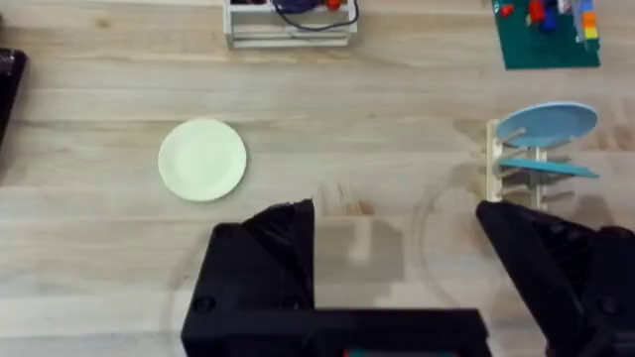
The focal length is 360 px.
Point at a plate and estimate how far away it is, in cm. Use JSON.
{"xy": [203, 152], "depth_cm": 49.3}
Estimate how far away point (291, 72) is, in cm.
52.8
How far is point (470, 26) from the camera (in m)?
0.57
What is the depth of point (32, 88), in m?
0.49
